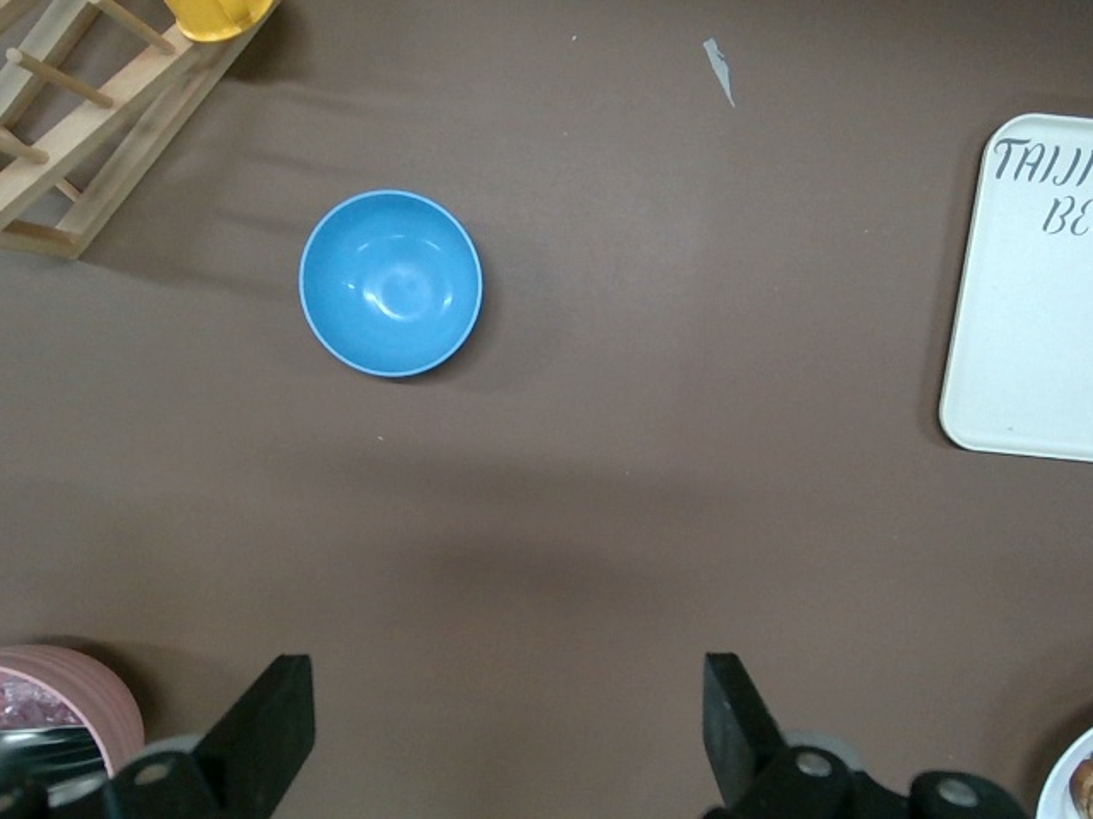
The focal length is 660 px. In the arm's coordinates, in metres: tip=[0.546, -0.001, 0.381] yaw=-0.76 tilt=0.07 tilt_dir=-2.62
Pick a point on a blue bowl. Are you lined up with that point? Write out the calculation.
Blue bowl: pixel (388, 265)
Where the gripper would land: (549, 419)
Gap right in the image ≈ -0.123 m
Gap up in the image ≈ 0.126 m
Image right, in the arm's axes = (cos(yaw), sin(yaw)) = (cos(-0.76), sin(-0.76)) = (0.725, -0.689)
Image up, in the arm's axes = (-sin(yaw), cos(yaw)) = (0.689, 0.725)
Move = gap right * image right + gap up * image up = -0.123 * (0.725, -0.689) + 0.126 * (0.689, 0.725) = (-0.002, 0.176) m
New position = tip + move = (0.546, -0.001) + (-0.002, 0.176) = (0.544, 0.175) m
Distance to move = sqrt((-0.002)^2 + 0.176^2) = 0.176 m
Lined up (within 0.02 m)? 0.176 >= 0.02, so no
